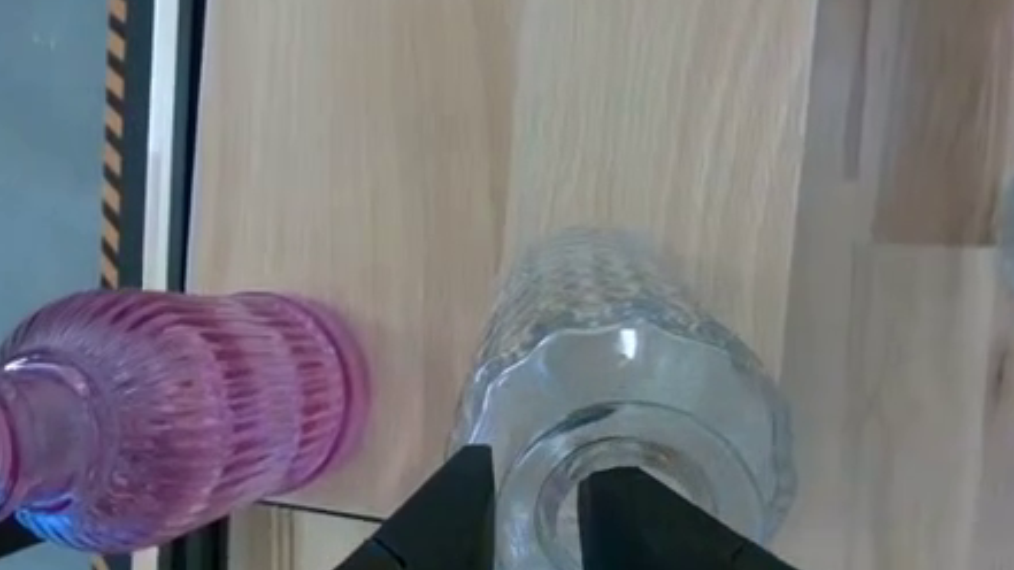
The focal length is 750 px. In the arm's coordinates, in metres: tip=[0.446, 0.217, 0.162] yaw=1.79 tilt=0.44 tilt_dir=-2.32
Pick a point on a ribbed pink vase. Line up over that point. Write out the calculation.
Ribbed pink vase: at (159, 405)
Going straight down, the gripper lands at: (547, 480)
Offset right in the image ≈ -0.087 m
Offset up in the image ≈ 0.009 m
Image right, in the arm's axes = (cos(yaw), sin(yaw)) = (cos(1.79), sin(1.79)) = (-0.217, 0.976)
Image up, in the arm's axes = (-sin(yaw), cos(yaw)) = (-0.976, -0.217)
Move = offset right × image right + offset up × image up = -0.087 × (-0.217, 0.976) + 0.009 × (-0.976, -0.217) = (0.010, -0.087) m
Target = tip + move = (0.446, 0.217) + (0.010, -0.087) = (0.456, 0.130) m
Length of the move = √(0.010² + (-0.087)²) = 0.088 m
Lined up before moving (within 0.02 m)? 0.088 ≥ 0.02, so no
